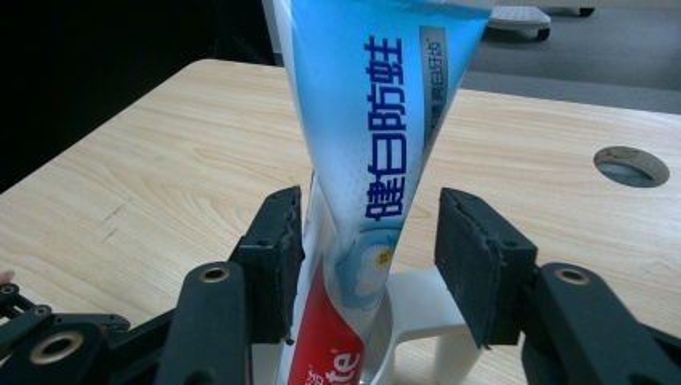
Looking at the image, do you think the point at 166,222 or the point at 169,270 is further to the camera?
the point at 166,222

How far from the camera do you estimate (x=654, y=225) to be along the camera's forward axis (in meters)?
0.24

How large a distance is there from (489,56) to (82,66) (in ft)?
5.31

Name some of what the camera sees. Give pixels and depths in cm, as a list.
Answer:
- toothpaste tube [378,145]: 7.2 cm

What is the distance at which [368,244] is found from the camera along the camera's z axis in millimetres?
78

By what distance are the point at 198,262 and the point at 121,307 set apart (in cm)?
5.9

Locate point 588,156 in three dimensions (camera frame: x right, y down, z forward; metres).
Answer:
(0.210, -0.031, 0.292)

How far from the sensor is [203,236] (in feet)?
0.93

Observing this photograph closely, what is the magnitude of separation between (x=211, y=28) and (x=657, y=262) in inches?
60.57

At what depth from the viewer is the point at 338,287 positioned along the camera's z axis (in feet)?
0.27

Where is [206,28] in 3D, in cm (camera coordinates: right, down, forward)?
(-53.5, -66.8, 139.7)

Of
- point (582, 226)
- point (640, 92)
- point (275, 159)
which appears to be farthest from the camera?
point (640, 92)

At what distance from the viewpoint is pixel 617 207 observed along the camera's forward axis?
0.25 meters

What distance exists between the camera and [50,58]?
1.06m

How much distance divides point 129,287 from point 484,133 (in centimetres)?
32.7

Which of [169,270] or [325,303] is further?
[169,270]

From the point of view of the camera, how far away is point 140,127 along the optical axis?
0.41m

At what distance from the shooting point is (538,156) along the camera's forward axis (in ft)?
0.98
